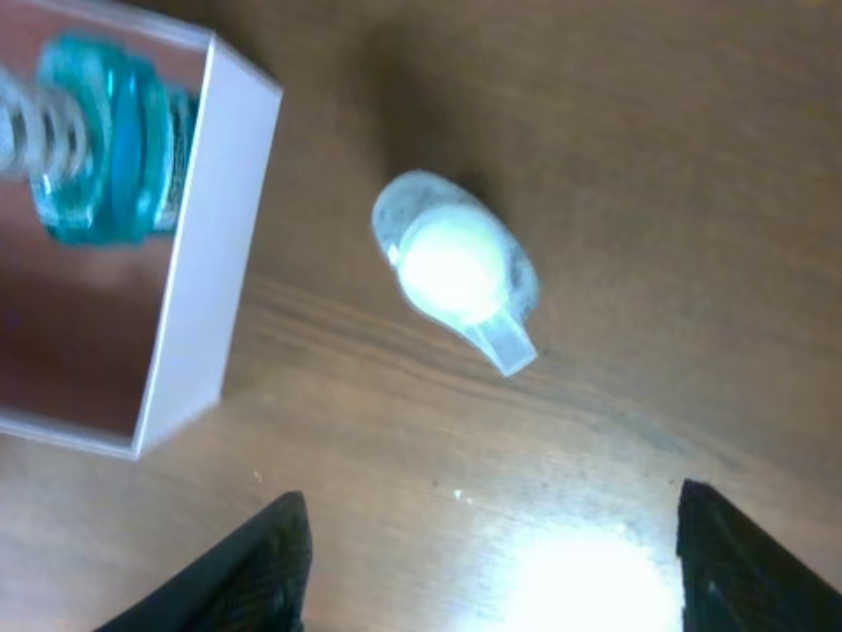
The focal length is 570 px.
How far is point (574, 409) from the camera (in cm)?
36.0
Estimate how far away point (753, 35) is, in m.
0.329
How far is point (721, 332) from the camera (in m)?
0.354
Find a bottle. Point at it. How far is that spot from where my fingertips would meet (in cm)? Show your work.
Where the fingertips would meet: pixel (470, 523), depth ≈ 9.5 cm
Bottle: pixel (81, 130), depth ≈ 18.6 cm
Forward = object depth - fingertip depth = 18.6 - 9.5 = 9.1 cm
Right of the fingertips ≈ -12.8 cm
Down from the fingertips ≈ -9.5 cm
Distance = √(forward² + right² + down²) = √(9.1² + (-12.8)² + (-9.5)²) = 18.4 cm
